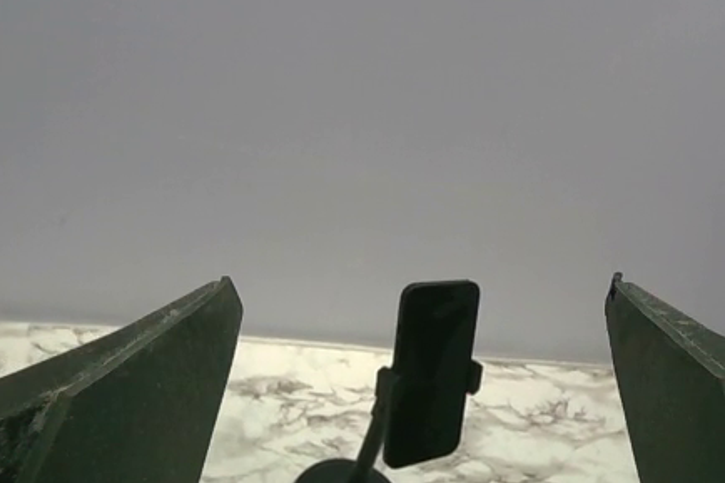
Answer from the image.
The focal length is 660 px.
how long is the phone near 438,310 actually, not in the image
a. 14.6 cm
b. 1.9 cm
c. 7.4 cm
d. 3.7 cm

a

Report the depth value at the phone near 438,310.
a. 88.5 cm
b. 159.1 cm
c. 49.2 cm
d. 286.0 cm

c

